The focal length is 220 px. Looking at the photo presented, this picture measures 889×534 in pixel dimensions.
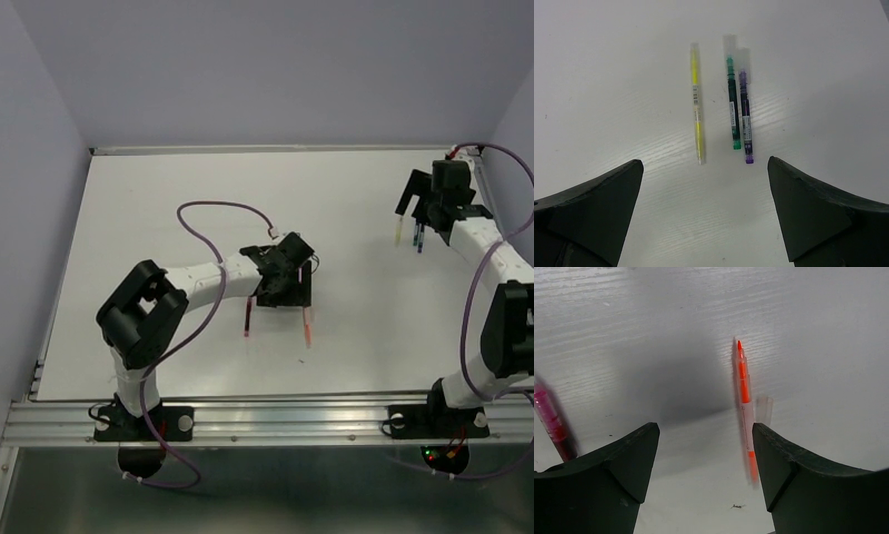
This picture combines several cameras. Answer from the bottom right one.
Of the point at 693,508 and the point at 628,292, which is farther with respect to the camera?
the point at 693,508

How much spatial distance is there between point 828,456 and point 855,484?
0.20 meters

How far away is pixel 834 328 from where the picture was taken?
15.7 centimetres

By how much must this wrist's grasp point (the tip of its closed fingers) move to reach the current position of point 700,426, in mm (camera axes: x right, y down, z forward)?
(-4, 2, 22)

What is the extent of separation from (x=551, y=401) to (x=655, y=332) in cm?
8.0

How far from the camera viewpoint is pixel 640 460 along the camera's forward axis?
0.12m

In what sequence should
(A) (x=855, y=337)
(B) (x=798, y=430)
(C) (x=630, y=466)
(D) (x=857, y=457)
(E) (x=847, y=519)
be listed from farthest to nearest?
(D) (x=857, y=457) → (B) (x=798, y=430) → (A) (x=855, y=337) → (C) (x=630, y=466) → (E) (x=847, y=519)

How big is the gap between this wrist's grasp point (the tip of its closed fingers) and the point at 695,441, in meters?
0.03

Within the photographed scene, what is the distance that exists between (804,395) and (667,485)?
142mm

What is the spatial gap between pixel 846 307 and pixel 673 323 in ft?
0.40

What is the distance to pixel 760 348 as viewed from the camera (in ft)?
0.50

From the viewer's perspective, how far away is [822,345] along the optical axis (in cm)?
16.1

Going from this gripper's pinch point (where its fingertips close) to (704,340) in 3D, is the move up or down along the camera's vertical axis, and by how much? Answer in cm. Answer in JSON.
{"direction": "up", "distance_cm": 5.7}

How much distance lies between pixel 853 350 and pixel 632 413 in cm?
17.6

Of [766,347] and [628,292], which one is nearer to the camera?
[628,292]

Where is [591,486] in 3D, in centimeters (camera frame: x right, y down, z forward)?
(-4.1, 2.7, 7.1)

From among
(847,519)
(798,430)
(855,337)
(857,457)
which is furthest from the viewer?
(857,457)

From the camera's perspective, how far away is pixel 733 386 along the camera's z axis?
0.529 ft

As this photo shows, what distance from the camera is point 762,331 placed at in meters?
0.15

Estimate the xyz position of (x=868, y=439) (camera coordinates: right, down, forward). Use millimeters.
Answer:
(162, 37, 225)

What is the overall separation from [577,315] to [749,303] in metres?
0.10

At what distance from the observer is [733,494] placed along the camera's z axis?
0.718 ft

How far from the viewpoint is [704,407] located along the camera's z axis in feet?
0.54

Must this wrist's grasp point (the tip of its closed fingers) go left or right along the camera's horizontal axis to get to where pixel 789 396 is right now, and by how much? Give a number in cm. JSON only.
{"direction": "right", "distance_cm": 6.9}

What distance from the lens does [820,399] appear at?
0.609 feet

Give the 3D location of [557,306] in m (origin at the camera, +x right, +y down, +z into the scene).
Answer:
(-0.083, -0.052, 0.115)
